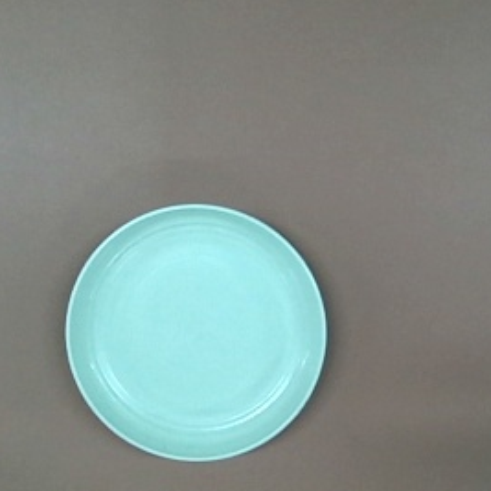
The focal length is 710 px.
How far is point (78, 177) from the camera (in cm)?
55.5
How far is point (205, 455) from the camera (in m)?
0.559
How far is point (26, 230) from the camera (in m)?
0.559
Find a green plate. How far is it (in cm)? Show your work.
Position in the image: (197, 330)
Opposite edges: (65, 332), (328, 332)
Apparent size = 328 - 65 = 263 px
True size: about 20.1 cm
Depth = focal length * true size / apparent size = 710 * 20.1 / 263 = 54.3 cm
